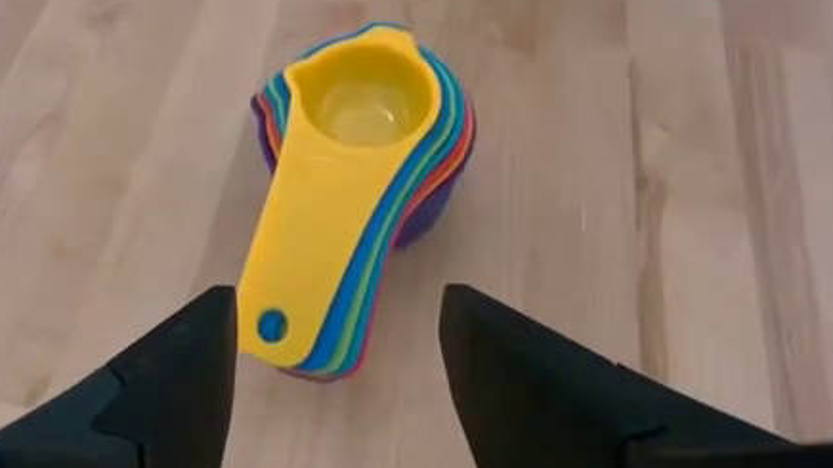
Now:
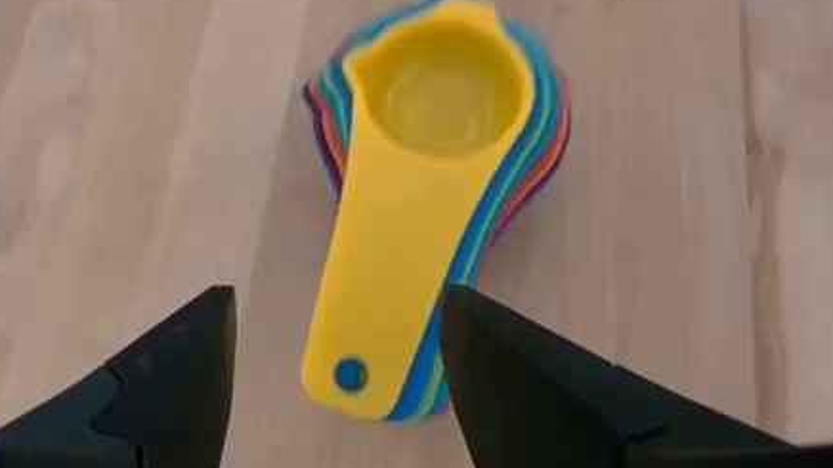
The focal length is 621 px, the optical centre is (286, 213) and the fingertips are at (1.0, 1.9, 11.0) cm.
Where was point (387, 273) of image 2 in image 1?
[308, 238]
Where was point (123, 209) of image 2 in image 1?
[86, 208]
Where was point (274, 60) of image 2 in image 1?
[233, 93]
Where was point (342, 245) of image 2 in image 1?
[271, 214]
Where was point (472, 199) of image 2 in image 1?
[385, 180]
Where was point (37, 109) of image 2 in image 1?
[17, 122]
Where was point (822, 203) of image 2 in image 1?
[698, 229]
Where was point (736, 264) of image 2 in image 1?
[625, 276]
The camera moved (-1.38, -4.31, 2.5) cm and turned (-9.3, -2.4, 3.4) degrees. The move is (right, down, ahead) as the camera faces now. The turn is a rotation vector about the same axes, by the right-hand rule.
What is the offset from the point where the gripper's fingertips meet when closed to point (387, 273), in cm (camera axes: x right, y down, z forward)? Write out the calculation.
In image 1: (308, 238)
Lens distortion: small
Corrected for the turn = (308, 238) rotated by (9.3, 2.4, -3.4) degrees = (333, 135)
Shift in y = 135 - 273 = -138 px
Pixels from centre = 135 - 213 = -78 px
Depth = (focal length * move down - pixels from centre * move ahead) / shift = (621 * (-4.31) - (-78) * 2.5) / (-138) = (-2676.51 - (-195)) / (-138) = -2481.51 / (-138) = 18.0 cm
Right of the camera = (x - centre x) * depth / focal length = (387 - 286) * 18.0 / 621 = 2.9 cm
Down from the camera = (y - centre y) * depth / focal length = (273 - 213) * 18.0 / 621 = 1.7 cm
Offset = (right, down, depth) - fingertips = (2.9, 1.7, 18.0) - (1.0, 1.9, 11.0) = (1.9, -0.2, 7.0) cm
Would closing now pinch that exact spot? no
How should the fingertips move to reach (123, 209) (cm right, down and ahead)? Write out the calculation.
In image 1: (86, 208)
Lens distortion: small
Corrected for the turn = (86, 208) rotated by (9.3, 2.4, -3.4) degrees = (109, 118)
Shift in y = 118 - 209 = -91 px
Pixels from centre = 118 - 213 = -95 px
Depth = (focal length * move down - pixels from centre * move ahead) / shift = (621 * (-4.31) - (-95) * 2.5) / (-91) = (-2676.51 - (-237.5)) / (-91) = -2439.01 / (-91) = 26.8 cm
Right of the camera = (x - centre x) * depth / focal length = (123 - 286) * 26.8 / 621 = -7.0 cm
Down from the camera = (y - centre y) * depth / focal length = (209 - 213) * 26.8 / 621 = -0.2 cm
Offset = (right, down, depth) - fingertips = (-7.0, -0.2, 26.8) - (1.0, 1.9, 11.0) = (-8.0, -2.1, 15.8) cm
Would closing now pinch that exact spot? no
